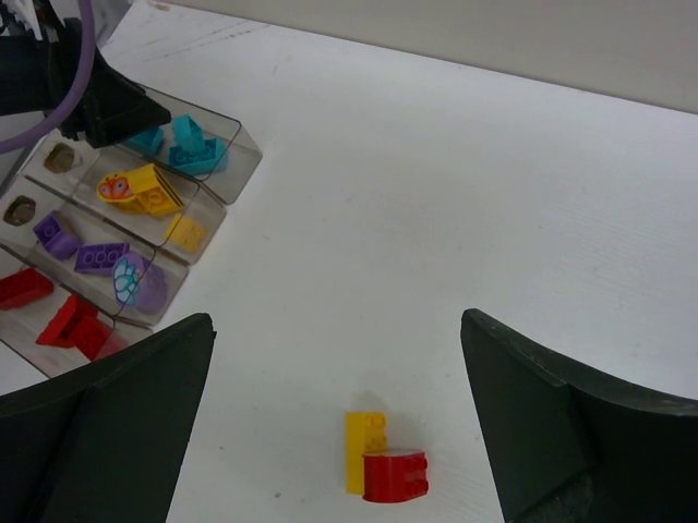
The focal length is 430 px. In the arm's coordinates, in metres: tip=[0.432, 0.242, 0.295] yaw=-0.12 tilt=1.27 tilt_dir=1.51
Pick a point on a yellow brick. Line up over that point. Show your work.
Yellow brick: pixel (364, 425)
Going straight down, the gripper lands at: (407, 393)
Error right in the image ≈ -0.034 m
Error up in the image ≈ -0.027 m
Image right, in the arm's axes = (cos(yaw), sin(yaw)) = (cos(-0.12), sin(-0.12)) = (0.993, -0.120)
Image up, in the arm's axes = (-sin(yaw), cos(yaw)) = (0.120, 0.993)
Move = error right × image right + error up × image up = -0.034 × (0.993, -0.120) + (-0.027) × (0.120, 0.993) = (-0.037, -0.023) m
New position = tip + move = (0.432, 0.242) + (-0.037, -0.023) = (0.395, 0.219) m
Length of the move = √((-0.037)² + (-0.023)²) = 0.044 m
Already lined up (within 0.02 m)? 0.044 ≥ 0.02, so no
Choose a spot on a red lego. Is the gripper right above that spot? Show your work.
Red lego: pixel (394, 473)
Going straight down, the gripper lands at: (407, 393)
Error right in the image ≈ -0.009 m
Error up in the image ≈ -0.062 m
Image right, in the arm's axes = (cos(yaw), sin(yaw)) = (cos(-0.12), sin(-0.12)) = (0.993, -0.120)
Image up, in the arm's axes = (-sin(yaw), cos(yaw)) = (0.120, 0.993)
Move = error right × image right + error up × image up = -0.009 × (0.993, -0.120) + (-0.062) × (0.120, 0.993) = (-0.016, -0.060) m
New position = tip + move = (0.432, 0.242) + (-0.016, -0.060) = (0.416, 0.182) m
Length of the move = √((-0.016)² + (-0.060)²) = 0.062 m
Lined up (within 0.02 m)? 0.062 ≥ 0.02, so no
